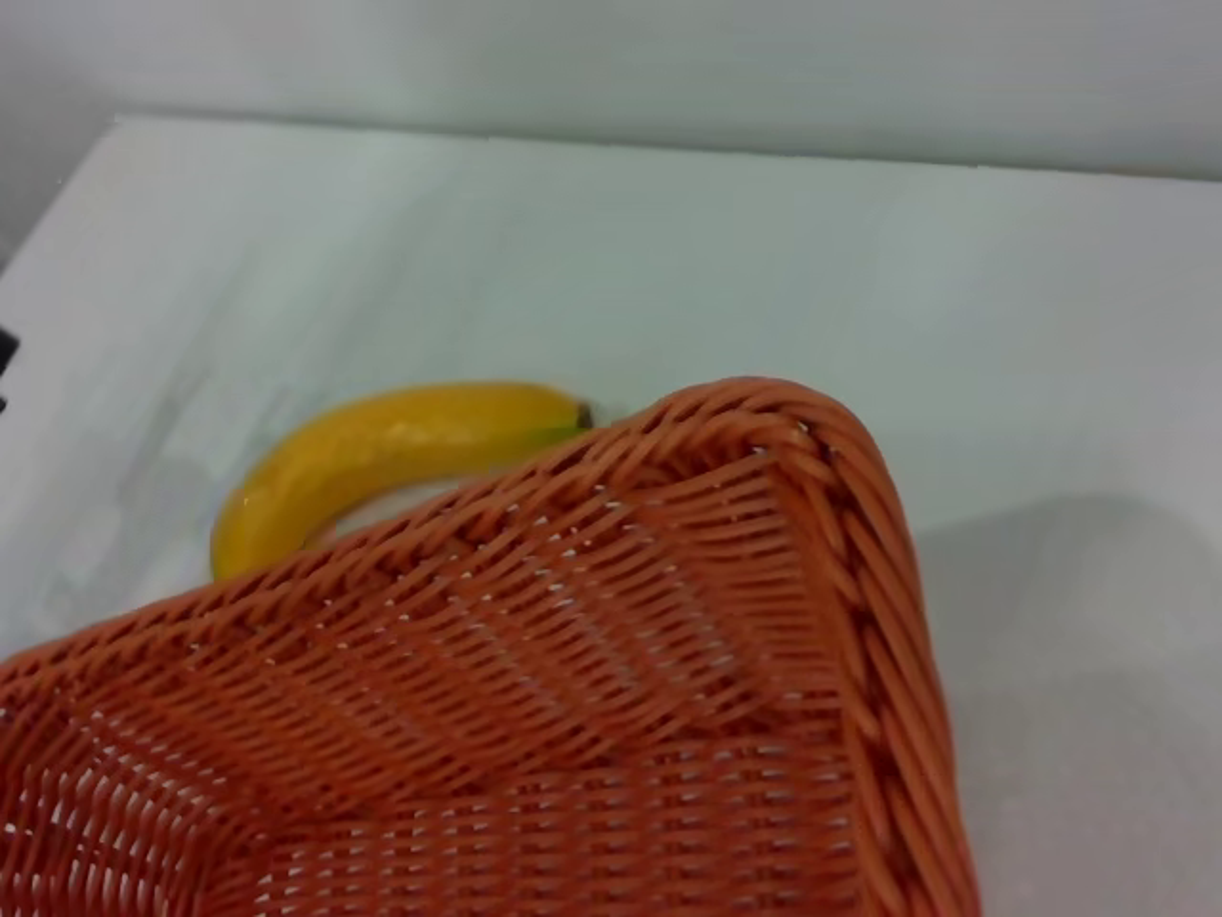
Prompt: At what distance from the camera does the basket at (621, 679) appear?
Response: about 0.332 metres

Prompt: Give me the width of the banana at (379, 444), please.
Response: about 0.037 metres

Prompt: What's the camera's distance to the banana at (379, 444)?
Response: about 0.456 metres

Prompt: Give the 3D distance separating the basket at (621, 679) and the banana at (379, 444).
Response: about 0.171 metres

